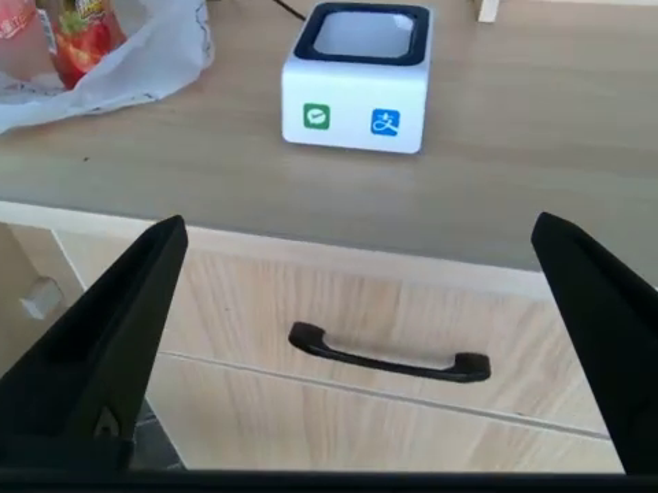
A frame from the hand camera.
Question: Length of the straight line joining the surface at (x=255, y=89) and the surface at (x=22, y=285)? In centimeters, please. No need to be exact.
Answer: 111 centimeters

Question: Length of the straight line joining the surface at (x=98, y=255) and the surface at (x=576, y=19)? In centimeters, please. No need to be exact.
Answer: 59 centimeters

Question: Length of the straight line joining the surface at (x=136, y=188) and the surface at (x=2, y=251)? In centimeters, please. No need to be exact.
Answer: 105 centimeters

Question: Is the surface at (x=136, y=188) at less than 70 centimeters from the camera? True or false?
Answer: true

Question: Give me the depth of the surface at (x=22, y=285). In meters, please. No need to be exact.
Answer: 1.19 meters

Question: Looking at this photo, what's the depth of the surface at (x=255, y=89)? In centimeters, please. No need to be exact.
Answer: 41 centimeters

